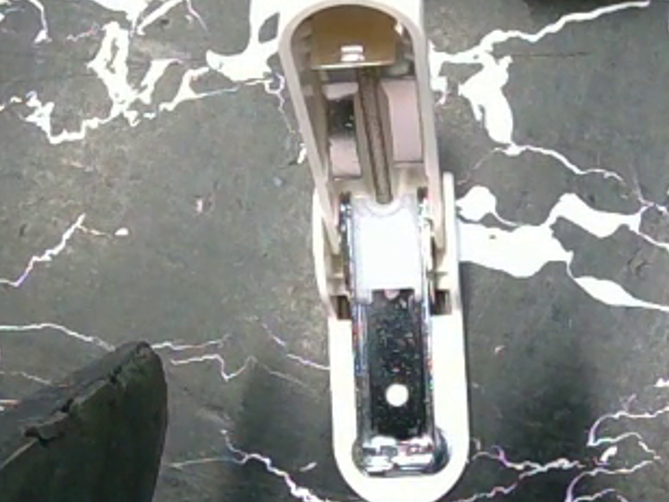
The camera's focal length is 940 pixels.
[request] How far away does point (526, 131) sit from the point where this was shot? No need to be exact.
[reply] 20cm.
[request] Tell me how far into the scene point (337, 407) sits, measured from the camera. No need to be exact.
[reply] 19cm.
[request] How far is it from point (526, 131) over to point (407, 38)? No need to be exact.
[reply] 7cm.
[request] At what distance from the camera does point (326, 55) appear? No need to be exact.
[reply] 14cm.
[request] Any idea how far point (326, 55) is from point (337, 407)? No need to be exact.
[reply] 8cm.
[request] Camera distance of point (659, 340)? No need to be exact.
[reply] 19cm.
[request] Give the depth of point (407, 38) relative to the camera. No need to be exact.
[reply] 14cm.
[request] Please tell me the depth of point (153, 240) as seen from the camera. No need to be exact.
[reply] 21cm.
